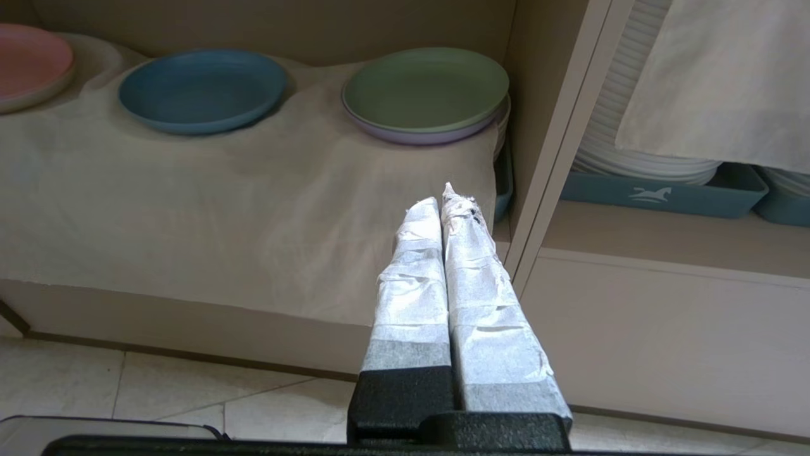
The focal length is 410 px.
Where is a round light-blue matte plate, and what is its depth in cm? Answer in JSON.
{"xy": [198, 92], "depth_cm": 52.2}
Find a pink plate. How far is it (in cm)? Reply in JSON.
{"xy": [35, 52], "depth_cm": 56.1}
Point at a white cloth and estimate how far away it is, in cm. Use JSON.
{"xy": [718, 108], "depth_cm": 40.1}
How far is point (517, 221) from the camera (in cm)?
42.2
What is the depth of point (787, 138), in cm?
42.3
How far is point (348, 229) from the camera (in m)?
0.45
